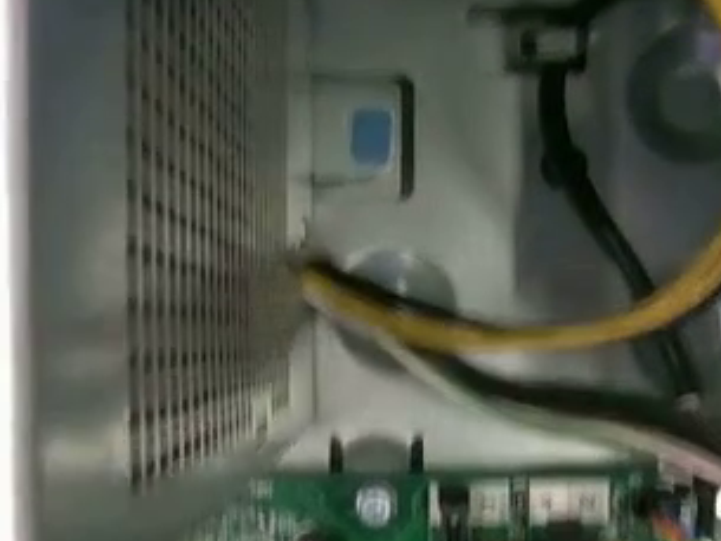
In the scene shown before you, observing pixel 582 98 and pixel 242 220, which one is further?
pixel 582 98

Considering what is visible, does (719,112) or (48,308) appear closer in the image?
(48,308)

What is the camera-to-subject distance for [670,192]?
7.93 inches

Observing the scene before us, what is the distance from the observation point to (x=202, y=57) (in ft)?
0.322

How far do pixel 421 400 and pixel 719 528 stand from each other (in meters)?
0.068

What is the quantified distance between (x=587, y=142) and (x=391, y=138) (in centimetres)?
4.2

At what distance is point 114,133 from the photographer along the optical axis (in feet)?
0.221

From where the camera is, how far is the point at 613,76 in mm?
204

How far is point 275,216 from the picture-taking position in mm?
150

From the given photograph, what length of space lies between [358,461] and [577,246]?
6.6 cm

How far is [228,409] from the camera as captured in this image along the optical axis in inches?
4.23

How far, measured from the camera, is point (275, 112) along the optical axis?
154 millimetres

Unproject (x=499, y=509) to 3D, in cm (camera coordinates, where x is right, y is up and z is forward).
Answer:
(2.8, -4.7, 18.2)

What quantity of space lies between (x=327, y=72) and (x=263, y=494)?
91mm

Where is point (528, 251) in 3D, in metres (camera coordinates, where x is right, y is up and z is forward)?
(0.036, 0.004, 0.202)

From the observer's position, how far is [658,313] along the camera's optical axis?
145 mm

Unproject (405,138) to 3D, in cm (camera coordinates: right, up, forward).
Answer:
(1.0, 2.8, 20.5)

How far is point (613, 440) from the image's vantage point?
0.192 meters

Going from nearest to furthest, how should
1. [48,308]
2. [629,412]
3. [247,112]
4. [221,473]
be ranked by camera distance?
[48,308] < [221,473] < [247,112] < [629,412]

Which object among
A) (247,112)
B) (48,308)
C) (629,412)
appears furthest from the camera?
(629,412)

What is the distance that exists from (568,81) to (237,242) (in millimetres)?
113

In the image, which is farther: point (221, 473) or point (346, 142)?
point (346, 142)

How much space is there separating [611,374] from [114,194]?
0.151m
